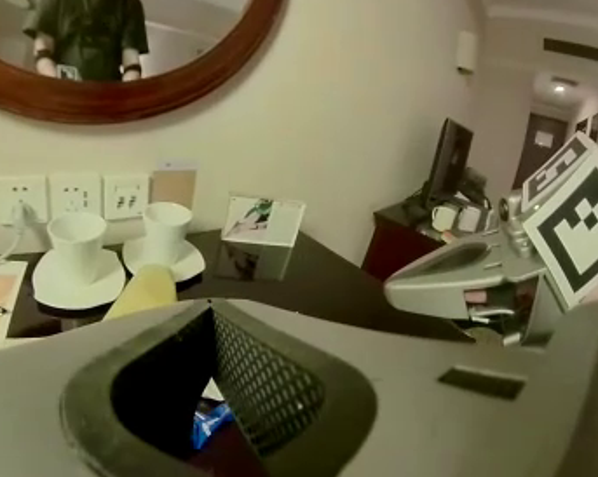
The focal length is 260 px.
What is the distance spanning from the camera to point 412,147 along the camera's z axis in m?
1.401

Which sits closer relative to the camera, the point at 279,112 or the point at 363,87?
the point at 279,112

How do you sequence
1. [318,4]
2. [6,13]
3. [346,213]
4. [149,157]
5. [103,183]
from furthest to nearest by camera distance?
[346,213] > [318,4] > [149,157] > [103,183] > [6,13]

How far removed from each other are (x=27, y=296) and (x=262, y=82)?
2.015 feet

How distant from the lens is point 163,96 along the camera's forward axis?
35.5 cm

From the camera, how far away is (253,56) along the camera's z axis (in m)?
0.476

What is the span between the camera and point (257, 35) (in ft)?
1.417

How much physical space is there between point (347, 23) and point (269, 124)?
43.8 cm

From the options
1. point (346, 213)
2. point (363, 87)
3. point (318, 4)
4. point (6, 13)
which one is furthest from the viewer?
point (346, 213)

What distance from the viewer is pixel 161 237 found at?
0.386 meters

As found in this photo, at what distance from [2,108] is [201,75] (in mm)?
345

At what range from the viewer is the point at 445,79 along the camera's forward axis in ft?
5.148

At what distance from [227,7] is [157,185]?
0.390m

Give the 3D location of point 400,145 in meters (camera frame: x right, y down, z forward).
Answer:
(0.505, -0.420, 1.251)

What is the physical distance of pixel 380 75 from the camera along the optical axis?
35.22 inches

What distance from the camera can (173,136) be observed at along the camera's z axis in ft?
1.411

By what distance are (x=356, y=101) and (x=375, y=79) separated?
15.3cm

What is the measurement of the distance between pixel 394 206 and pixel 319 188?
713 mm

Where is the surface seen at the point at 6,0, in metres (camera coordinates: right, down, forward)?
(-0.372, -0.303, 0.104)

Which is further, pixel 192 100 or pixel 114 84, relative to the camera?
pixel 192 100

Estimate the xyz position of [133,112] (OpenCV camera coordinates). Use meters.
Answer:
(-0.262, -0.199, 0.331)

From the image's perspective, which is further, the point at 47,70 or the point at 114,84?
the point at 114,84

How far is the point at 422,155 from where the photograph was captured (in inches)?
63.17
